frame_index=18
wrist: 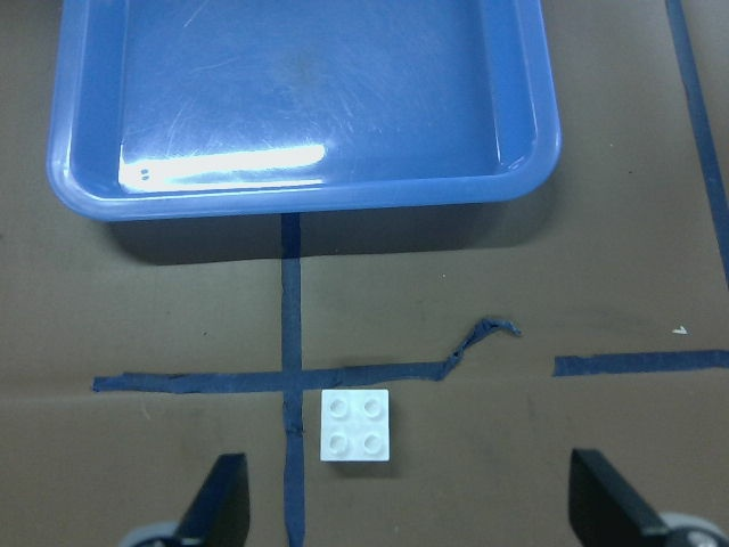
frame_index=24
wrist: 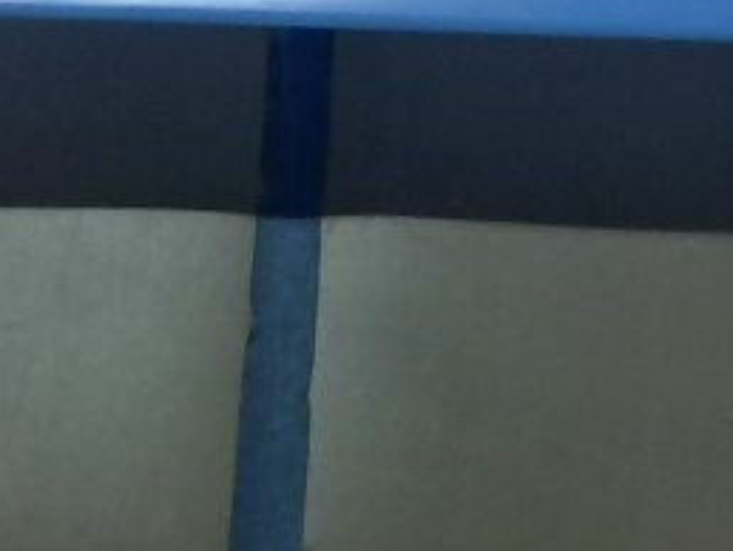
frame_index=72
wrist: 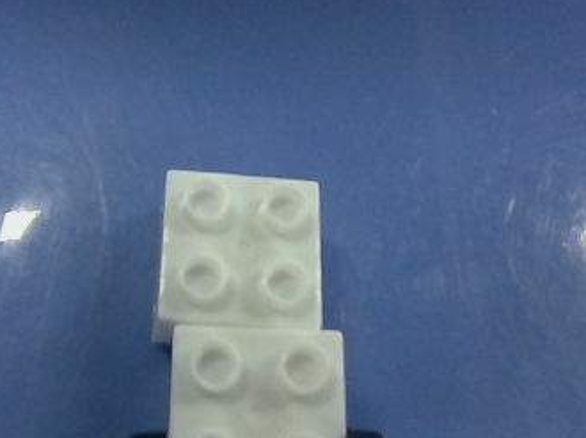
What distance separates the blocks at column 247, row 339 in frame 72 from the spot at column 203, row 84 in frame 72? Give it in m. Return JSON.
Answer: {"result_m": 0.072}
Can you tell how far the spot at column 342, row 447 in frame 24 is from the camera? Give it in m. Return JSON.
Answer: {"result_m": 0.190}
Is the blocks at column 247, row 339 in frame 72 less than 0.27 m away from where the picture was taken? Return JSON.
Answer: {"result": true}
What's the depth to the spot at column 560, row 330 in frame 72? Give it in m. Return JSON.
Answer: {"result_m": 0.197}
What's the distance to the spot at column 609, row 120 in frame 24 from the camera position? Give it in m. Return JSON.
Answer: {"result_m": 0.208}
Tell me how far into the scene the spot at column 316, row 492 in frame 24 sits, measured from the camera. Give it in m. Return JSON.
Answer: {"result_m": 0.187}
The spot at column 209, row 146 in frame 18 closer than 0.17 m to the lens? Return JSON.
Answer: {"result": false}
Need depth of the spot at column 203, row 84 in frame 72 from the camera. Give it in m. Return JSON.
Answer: {"result_m": 0.202}
